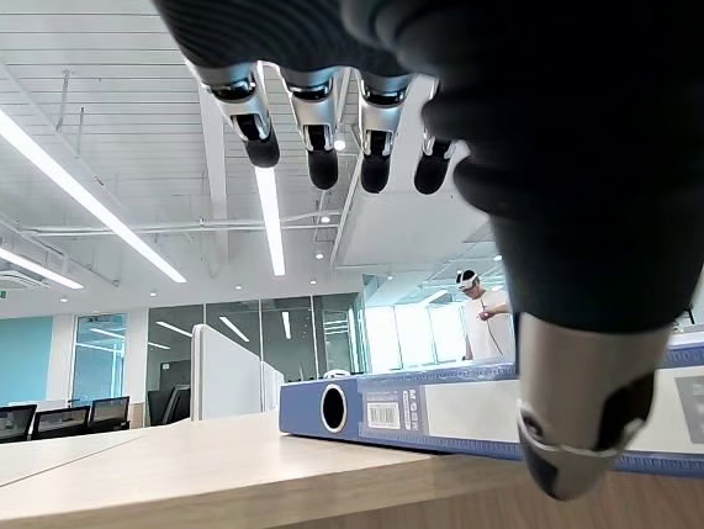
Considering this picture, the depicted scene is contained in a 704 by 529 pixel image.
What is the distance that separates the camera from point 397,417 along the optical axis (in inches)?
7.17

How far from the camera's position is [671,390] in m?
0.122

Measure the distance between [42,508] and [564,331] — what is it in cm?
19.7

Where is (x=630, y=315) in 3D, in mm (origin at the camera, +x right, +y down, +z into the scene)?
(43, 8, 60)

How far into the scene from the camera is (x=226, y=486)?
0.156 m

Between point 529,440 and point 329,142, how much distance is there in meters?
0.141

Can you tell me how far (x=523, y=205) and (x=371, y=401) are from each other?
0.528ft

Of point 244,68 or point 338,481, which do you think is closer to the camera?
point 244,68

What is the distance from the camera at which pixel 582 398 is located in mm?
71

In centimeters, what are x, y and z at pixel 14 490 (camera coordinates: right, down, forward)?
(-16.6, 11.1, 18.4)

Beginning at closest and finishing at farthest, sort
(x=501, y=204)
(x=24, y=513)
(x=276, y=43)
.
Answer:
(x=501, y=204) → (x=276, y=43) → (x=24, y=513)

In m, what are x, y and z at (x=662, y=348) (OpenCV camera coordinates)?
(0.052, 0.014, 0.065)

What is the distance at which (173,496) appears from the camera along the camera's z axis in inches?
5.87

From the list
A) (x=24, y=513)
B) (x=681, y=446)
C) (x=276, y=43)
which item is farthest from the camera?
(x=24, y=513)

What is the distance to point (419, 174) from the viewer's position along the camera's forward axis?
17.1cm

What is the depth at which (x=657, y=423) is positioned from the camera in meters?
0.122

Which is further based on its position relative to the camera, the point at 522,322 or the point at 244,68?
the point at 244,68

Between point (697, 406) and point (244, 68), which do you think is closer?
point (244, 68)

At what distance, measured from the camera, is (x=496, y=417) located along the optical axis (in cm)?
14.5

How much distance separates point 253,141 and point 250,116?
0.013 metres

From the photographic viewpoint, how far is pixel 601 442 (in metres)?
0.073

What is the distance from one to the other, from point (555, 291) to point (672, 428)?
9.7 centimetres

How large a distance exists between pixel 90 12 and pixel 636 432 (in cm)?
317.6
